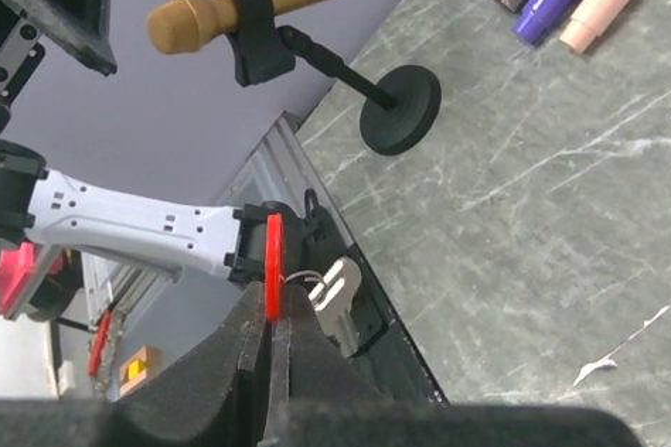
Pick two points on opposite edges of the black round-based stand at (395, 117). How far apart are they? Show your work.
Physical span ≈ 10.7 cm
Edge pixels: (375, 150), (427, 69)
Apparent span = √((427 − 375)² + (150 − 69)²) = 96 px
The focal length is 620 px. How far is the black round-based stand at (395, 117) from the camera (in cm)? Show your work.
Depth = focal length × physical span / apparent span = 620 × 10.7 / 96 = 69.1 cm
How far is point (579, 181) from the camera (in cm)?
52.2
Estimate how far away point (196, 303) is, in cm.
90.6
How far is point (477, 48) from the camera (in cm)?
66.1
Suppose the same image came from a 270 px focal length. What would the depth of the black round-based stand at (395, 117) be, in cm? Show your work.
Depth = focal length × physical span / apparent span = 270 × 10.7 / 96 = 30.1 cm
